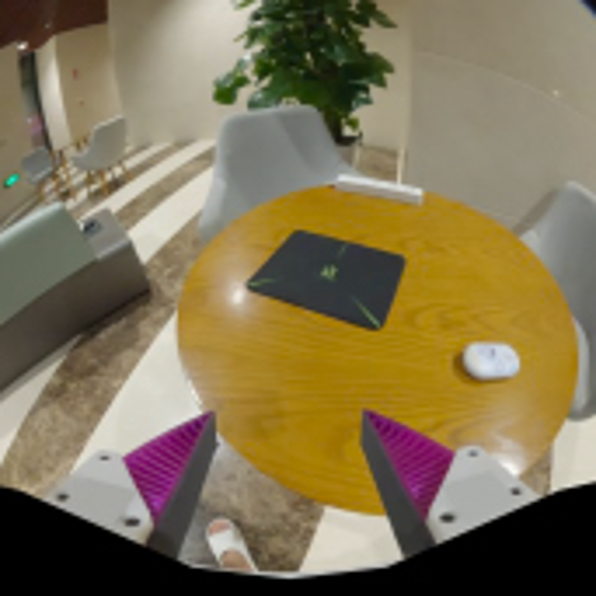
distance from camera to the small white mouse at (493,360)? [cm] 37.2 centimeters
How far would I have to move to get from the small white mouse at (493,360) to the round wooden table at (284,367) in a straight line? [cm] 30.8 centimeters
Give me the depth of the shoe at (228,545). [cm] 72.2 centimeters
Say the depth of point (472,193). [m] 1.091 meters
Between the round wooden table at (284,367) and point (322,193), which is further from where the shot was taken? point (322,193)
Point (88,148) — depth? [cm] 230.6 centimeters
